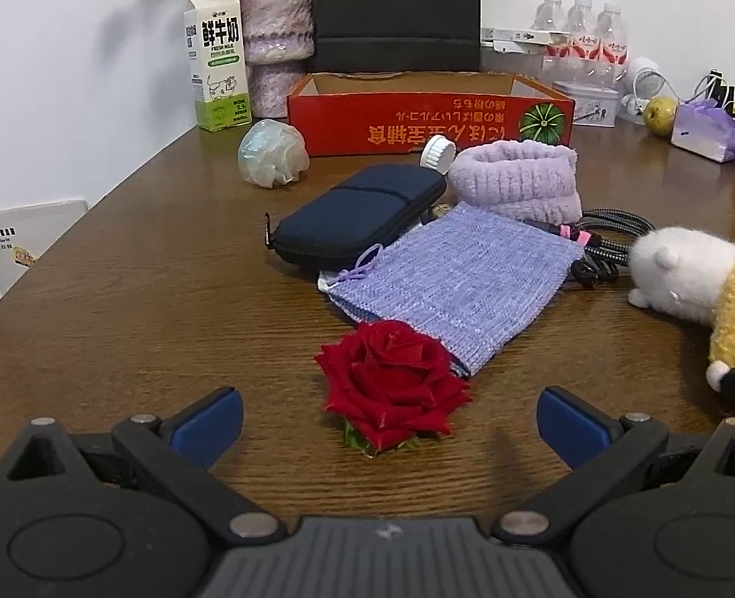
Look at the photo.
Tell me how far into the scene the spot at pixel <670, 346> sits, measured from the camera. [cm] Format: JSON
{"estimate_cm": 21.5}

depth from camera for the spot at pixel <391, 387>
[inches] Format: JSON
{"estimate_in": 6.8}

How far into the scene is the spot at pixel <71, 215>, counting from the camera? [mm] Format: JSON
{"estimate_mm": 900}

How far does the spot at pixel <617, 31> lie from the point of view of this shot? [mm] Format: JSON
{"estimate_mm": 652}

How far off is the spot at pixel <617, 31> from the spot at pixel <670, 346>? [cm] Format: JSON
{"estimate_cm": 73.6}

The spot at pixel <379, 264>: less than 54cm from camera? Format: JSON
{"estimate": true}

